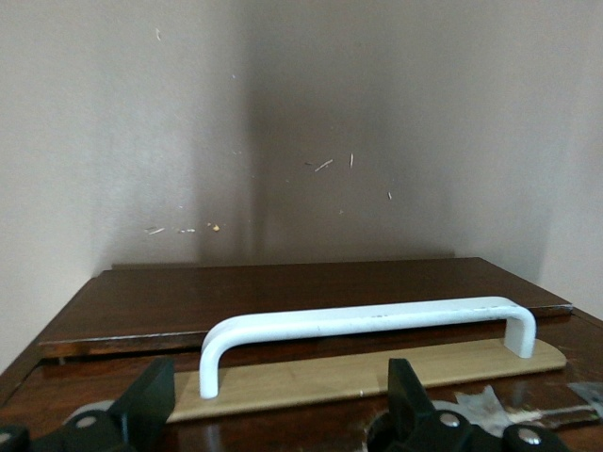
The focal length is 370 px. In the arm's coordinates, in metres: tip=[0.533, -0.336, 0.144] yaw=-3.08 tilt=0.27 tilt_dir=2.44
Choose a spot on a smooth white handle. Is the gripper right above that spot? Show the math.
Smooth white handle: pixel (252, 329)
Spot straight below the gripper: (266, 302)
Gap right in the image ≈ -0.013 m
Gap up in the image ≈ 0.023 m (measured parallel to the ground, though from here the point appears below the landing spot)
Image right, in the arm's axes = (cos(yaw), sin(yaw)) = (cos(-3.08), sin(-3.08)) = (-0.998, -0.062)
Image up, in the arm's axes = (-sin(yaw), cos(yaw)) = (0.062, -0.998)
Move = gap right * image right + gap up * image up = -0.013 * (-0.998, -0.062) + 0.023 * (0.062, -0.998) = (0.014, -0.022) m
Target = tip + move = (0.533, -0.336) + (0.014, -0.022) = (0.547, -0.358) m
Distance to move = sqrt(0.014^2 + (-0.022)^2) = 0.026 m
Lined up (within 0.02 m)? 0.026 >= 0.02, so no
